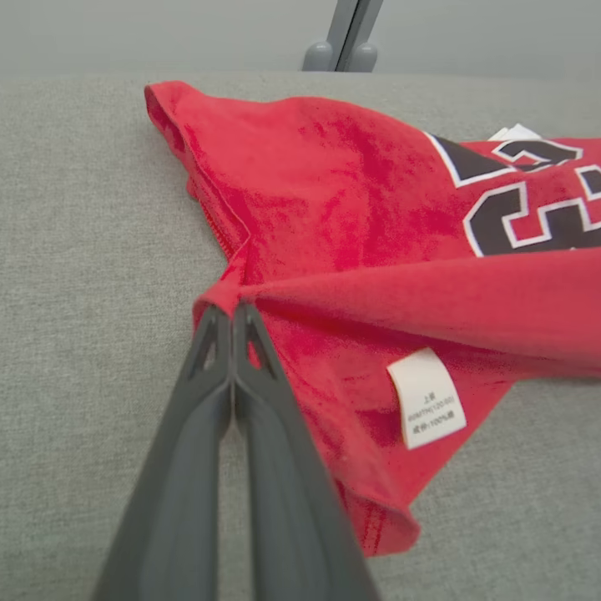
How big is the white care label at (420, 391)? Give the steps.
Physical span: about 3.1 cm
Edges: (408, 356), (438, 439)
Span in the image = sqrt((438 - 408)^2 + (439 - 356)^2) = 88 px
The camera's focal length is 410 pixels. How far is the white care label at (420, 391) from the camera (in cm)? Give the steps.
Depth = focal length * physical span / span in the image = 410 * 3.1 / 88 = 14.4 cm
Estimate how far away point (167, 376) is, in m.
0.176
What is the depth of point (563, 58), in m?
0.630
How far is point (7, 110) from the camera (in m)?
0.270
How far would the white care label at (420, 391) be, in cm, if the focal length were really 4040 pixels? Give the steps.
Depth = focal length * physical span / span in the image = 4040 * 3.1 / 88 = 142.3 cm
